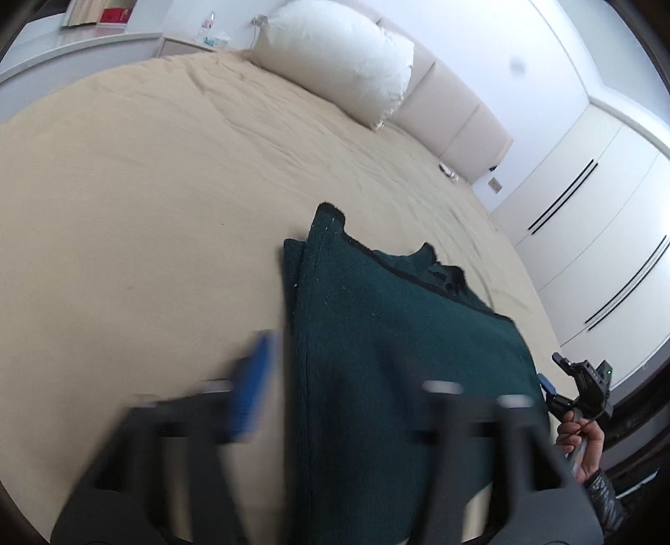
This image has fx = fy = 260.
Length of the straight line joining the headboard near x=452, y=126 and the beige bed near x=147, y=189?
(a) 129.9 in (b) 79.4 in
(b) 79.4 in

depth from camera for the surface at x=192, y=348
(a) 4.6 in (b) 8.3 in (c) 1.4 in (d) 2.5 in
(a) 4.6 in

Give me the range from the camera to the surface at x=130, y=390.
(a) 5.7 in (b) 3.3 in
(b) 3.3 in

